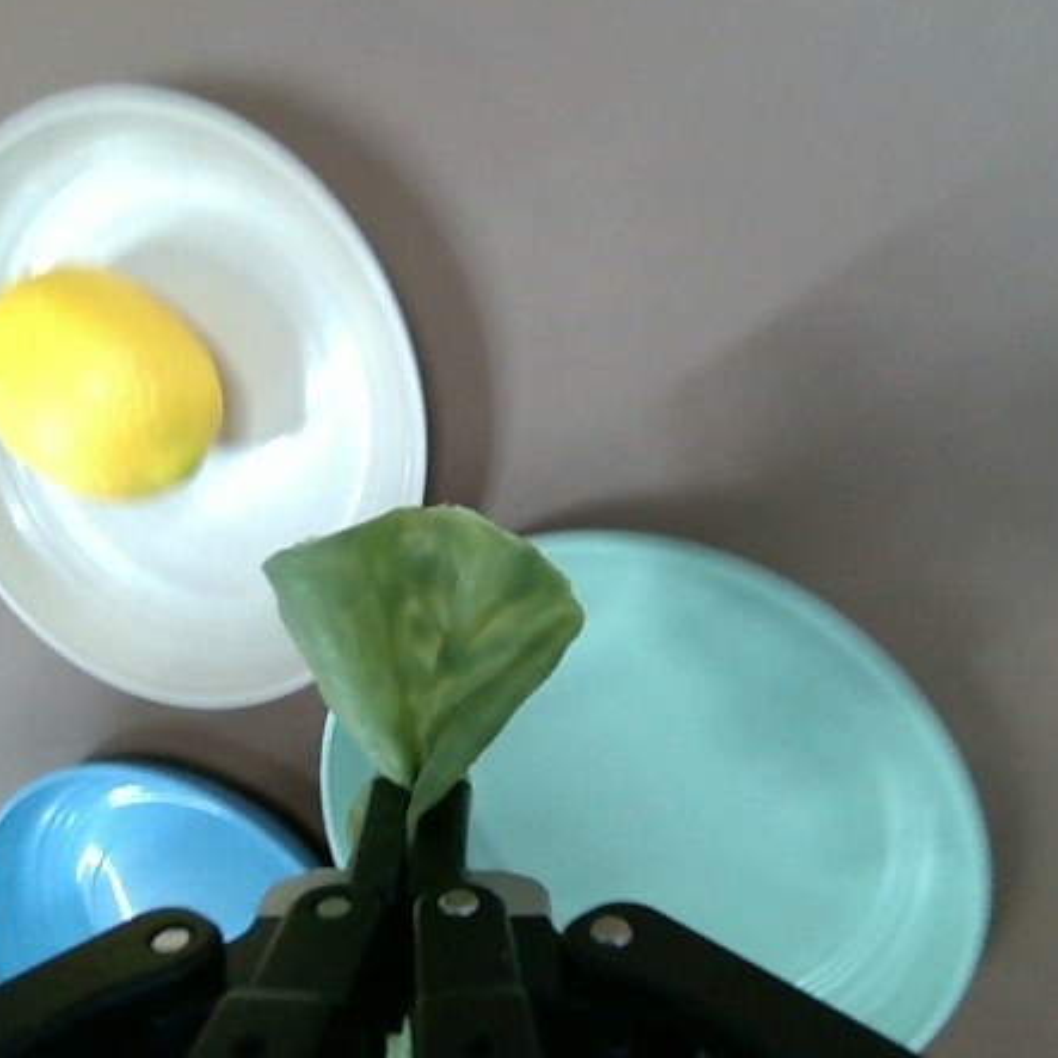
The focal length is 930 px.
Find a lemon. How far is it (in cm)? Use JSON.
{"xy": [94, 383], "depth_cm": 25.8}
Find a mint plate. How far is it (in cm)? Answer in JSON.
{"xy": [763, 772], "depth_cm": 27.5}
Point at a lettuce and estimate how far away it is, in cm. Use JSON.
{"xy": [421, 626], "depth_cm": 14.7}
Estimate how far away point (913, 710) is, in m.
0.240
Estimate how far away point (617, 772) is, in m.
0.294
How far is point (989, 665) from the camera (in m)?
0.253
